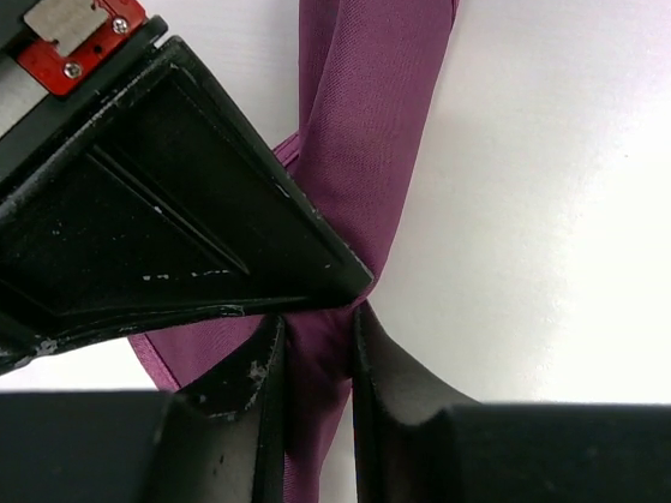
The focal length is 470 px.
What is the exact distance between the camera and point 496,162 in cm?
13.7

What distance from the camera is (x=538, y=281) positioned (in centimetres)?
13.4

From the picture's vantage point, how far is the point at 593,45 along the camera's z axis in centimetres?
12.7

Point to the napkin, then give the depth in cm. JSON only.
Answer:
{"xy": [372, 105], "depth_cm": 13.2}

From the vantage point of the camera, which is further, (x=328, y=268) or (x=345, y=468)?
(x=345, y=468)

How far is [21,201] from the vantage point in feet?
0.271

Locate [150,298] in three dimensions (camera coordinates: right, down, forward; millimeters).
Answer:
(-42, 11, 105)

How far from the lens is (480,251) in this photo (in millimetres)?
140

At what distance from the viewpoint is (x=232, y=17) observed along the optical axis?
169 millimetres

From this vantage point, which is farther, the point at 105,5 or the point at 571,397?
the point at 571,397

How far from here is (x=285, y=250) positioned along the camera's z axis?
0.113 meters

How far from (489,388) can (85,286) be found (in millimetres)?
112

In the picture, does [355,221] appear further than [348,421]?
No

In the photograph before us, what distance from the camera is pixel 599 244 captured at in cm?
12.8

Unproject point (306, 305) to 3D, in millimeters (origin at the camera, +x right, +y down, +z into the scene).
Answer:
(-8, 14, 125)

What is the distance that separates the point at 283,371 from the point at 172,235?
0.124ft

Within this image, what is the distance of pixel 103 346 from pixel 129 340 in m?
0.021

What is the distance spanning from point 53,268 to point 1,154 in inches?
0.98
